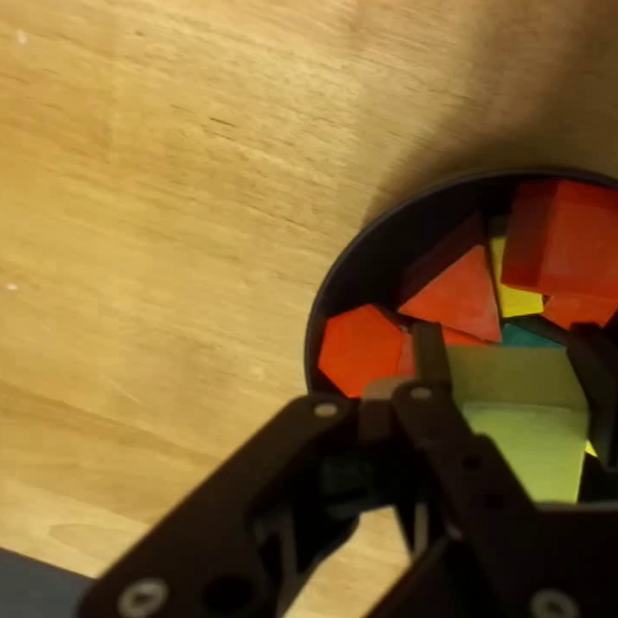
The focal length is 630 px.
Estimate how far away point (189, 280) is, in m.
0.32
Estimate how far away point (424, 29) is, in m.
0.25
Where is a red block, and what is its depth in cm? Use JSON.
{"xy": [569, 228], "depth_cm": 21.1}
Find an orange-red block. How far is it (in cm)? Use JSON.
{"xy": [447, 280], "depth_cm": 23.7}
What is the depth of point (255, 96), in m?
0.27
